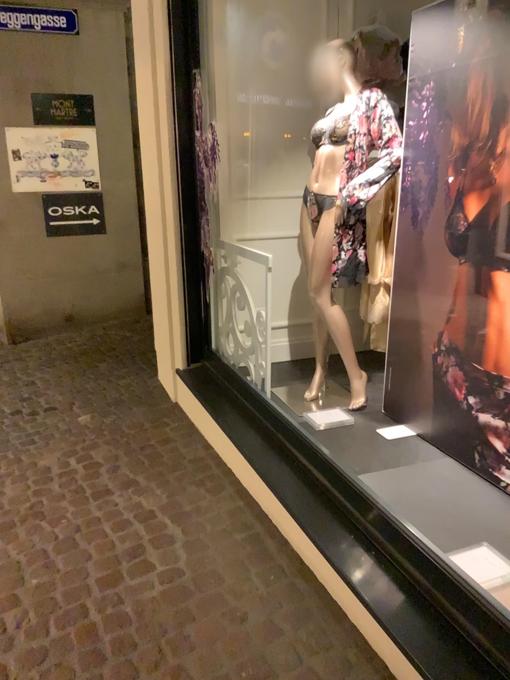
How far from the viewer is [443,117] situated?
224cm

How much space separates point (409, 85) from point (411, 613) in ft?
6.56

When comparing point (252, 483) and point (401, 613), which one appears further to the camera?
point (252, 483)

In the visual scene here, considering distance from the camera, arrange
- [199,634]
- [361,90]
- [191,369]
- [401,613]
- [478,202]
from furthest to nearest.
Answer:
1. [191,369]
2. [361,90]
3. [478,202]
4. [199,634]
5. [401,613]

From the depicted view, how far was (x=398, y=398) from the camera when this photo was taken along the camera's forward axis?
2.68m

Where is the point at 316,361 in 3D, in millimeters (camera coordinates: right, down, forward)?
(366, 169, 3326)

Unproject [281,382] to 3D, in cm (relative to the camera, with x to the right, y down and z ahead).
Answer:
(19, 35, 392)

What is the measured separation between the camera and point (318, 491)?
2.07 metres

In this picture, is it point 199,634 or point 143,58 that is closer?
point 199,634

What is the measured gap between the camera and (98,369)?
443cm

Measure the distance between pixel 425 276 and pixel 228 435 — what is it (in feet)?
3.84

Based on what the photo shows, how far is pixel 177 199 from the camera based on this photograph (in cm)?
328

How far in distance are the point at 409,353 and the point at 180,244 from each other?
151 cm

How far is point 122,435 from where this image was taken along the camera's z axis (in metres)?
3.24

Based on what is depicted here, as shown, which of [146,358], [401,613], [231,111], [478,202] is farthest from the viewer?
[146,358]

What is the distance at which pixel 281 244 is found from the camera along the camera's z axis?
343 cm

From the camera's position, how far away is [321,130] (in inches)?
106

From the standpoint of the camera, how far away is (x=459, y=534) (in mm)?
2178

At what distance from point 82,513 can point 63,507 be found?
12 centimetres

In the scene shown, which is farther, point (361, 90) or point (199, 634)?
point (361, 90)

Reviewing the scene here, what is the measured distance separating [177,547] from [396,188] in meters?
1.88

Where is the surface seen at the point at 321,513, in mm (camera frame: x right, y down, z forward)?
(235, 627, 1969)

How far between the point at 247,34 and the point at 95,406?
241cm
